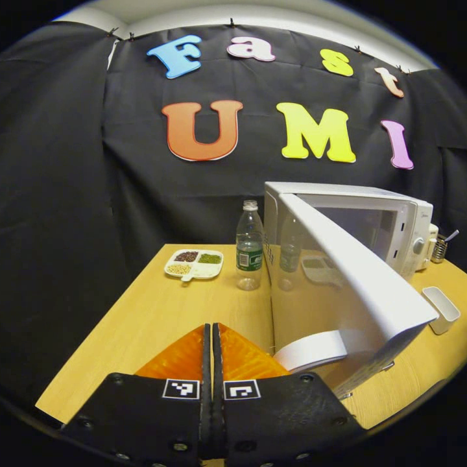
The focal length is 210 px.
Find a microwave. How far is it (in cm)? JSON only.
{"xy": [326, 341], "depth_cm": 9.7}
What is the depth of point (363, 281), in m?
0.093
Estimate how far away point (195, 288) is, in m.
0.489
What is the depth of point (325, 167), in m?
0.765
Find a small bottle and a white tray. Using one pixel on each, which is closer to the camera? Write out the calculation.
Small bottle: at (248, 229), depth ≈ 44.4 cm
White tray: at (202, 271), depth ≈ 54.9 cm
Comparison: 44.4 < 54.9
Closer: small bottle
